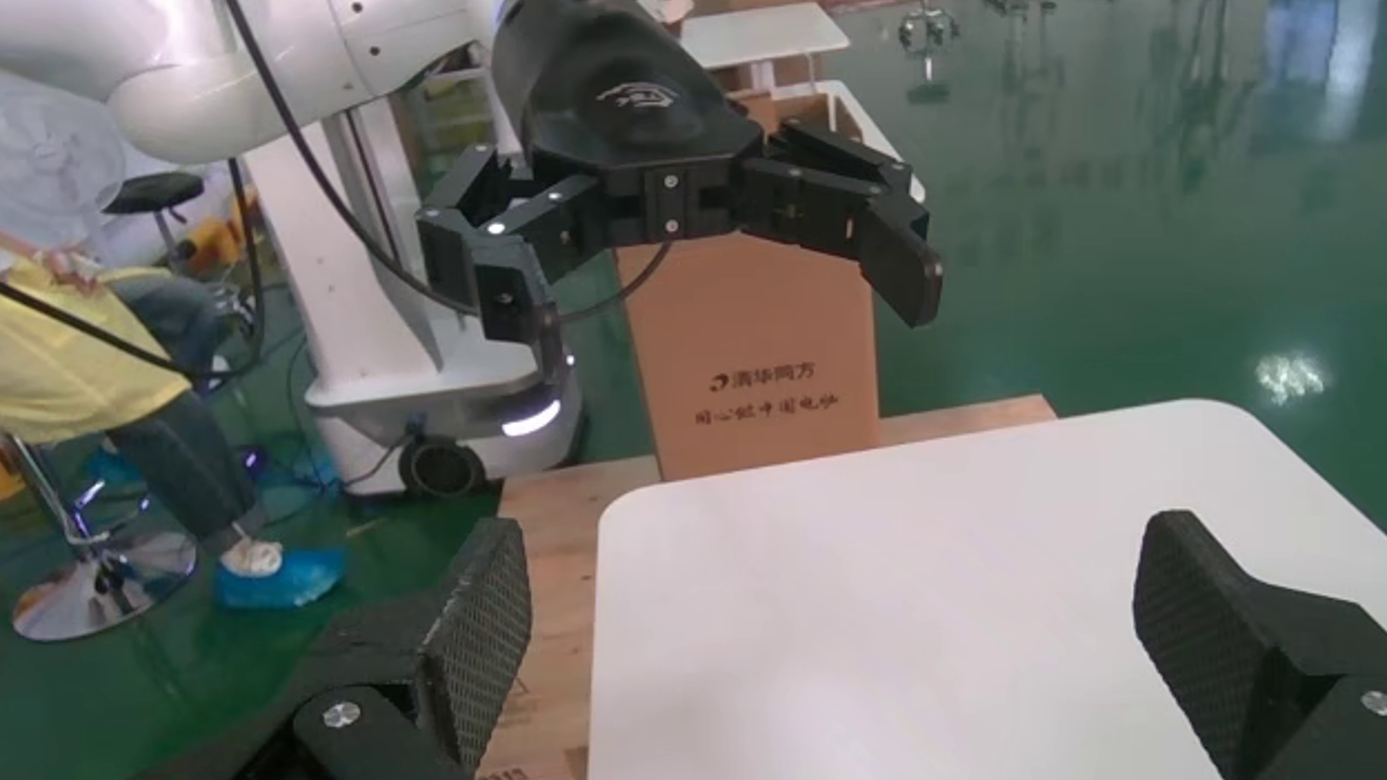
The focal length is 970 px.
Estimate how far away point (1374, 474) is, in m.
2.019
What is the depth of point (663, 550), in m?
0.775
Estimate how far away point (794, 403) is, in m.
1.708
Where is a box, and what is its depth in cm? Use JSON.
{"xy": [750, 312], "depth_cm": 159.4}
